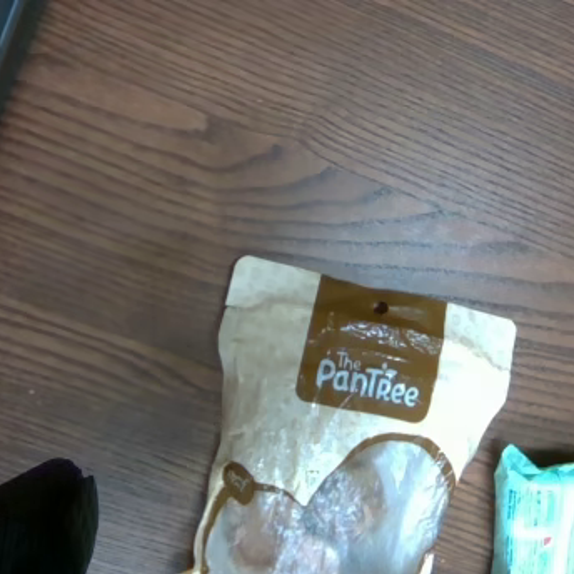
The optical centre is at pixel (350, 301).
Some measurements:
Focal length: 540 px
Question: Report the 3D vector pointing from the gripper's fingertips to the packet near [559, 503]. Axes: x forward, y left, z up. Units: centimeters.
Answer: 19.4, -11.4, -7.4

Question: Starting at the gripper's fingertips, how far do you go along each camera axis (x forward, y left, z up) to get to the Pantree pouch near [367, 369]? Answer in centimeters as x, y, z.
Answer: 17.5, -1.0, 0.0

